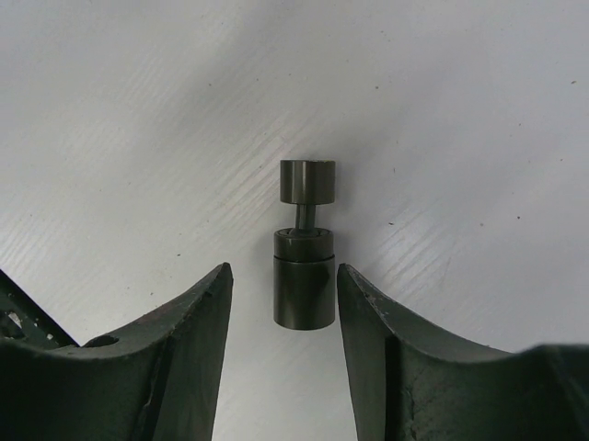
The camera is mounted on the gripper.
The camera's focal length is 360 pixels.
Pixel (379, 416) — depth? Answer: Approximately 8.1cm
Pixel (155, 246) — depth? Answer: Approximately 17.9cm
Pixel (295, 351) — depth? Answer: Approximately 18.1cm
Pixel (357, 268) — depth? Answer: Approximately 17.1cm
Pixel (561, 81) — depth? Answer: Approximately 14.8cm
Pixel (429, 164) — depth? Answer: Approximately 16.0cm
